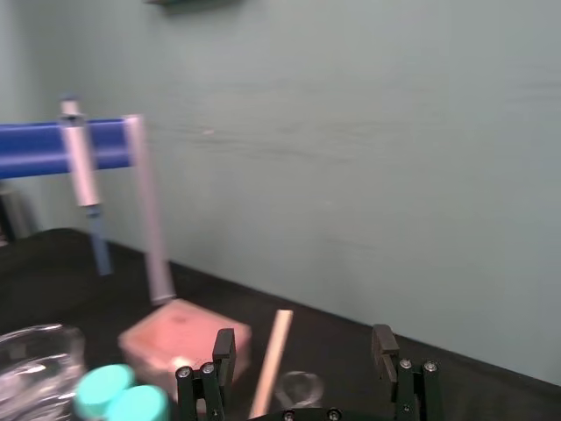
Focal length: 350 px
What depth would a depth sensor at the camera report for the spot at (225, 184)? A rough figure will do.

Approx. 35 inches.

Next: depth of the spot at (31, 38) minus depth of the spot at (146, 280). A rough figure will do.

Approx. 20 inches.

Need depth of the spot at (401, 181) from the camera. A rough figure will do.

Approx. 26 inches.

